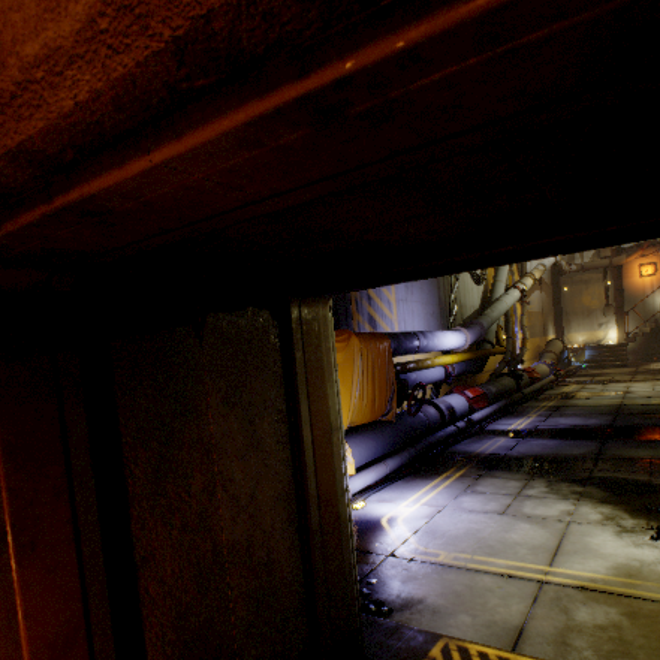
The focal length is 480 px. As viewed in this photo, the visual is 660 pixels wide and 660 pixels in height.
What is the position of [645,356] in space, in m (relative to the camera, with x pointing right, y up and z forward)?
(18.45, -1.67, 26.88)

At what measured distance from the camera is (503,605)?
3528mm

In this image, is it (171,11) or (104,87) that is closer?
(171,11)

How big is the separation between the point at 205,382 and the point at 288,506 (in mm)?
821

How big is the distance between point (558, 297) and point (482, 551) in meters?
28.6

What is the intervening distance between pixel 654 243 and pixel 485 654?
3044 centimetres

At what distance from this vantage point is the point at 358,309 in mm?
10463

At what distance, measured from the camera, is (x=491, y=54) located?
0.59m

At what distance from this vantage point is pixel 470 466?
7798 millimetres

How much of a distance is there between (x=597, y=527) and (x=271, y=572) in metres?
4.14

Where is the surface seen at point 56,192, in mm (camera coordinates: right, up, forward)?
(-525, 258, 987)

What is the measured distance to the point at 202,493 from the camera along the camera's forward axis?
2.00 metres

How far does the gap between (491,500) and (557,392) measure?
11.9 m

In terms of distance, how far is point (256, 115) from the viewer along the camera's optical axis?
697mm

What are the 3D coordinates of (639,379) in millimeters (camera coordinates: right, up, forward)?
(12115, -1987, 17916)

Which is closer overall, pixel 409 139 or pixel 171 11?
pixel 171 11

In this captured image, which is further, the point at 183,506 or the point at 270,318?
the point at 270,318

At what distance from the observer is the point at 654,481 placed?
238 inches

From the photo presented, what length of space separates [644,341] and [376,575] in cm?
2898

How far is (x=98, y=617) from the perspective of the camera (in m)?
1.54

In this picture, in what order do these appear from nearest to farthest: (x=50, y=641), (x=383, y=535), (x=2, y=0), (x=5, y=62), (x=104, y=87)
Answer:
(x=104, y=87), (x=2, y=0), (x=5, y=62), (x=50, y=641), (x=383, y=535)

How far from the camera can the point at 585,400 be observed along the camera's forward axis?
1390cm

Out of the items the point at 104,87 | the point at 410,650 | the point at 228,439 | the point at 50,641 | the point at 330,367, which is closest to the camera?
the point at 104,87
